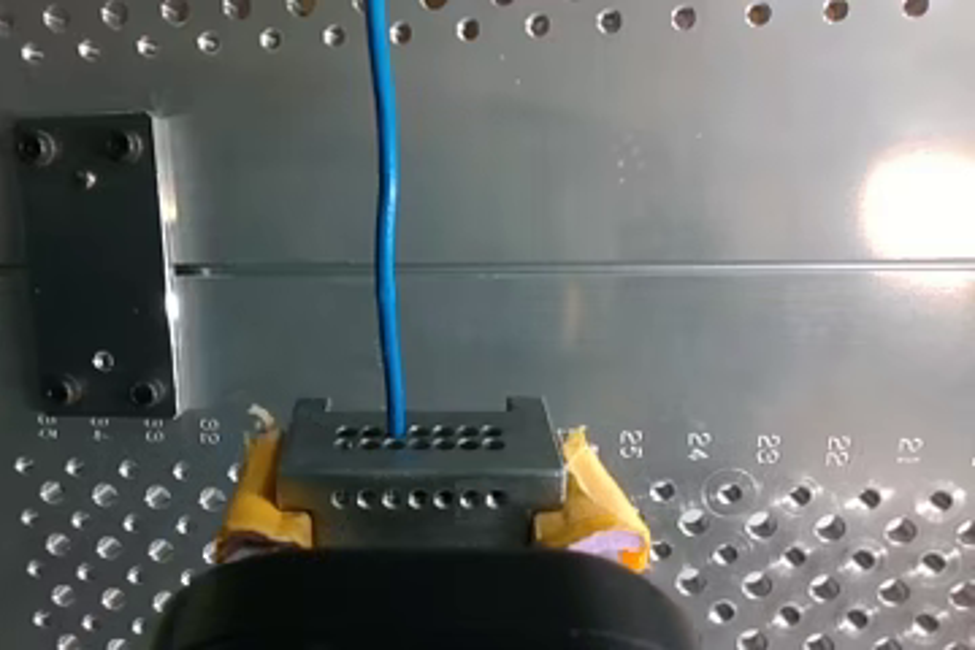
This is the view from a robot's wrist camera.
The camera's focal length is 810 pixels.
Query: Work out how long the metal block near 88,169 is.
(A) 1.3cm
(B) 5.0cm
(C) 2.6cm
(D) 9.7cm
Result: D
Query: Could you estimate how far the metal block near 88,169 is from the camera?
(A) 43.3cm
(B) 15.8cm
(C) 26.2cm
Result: C
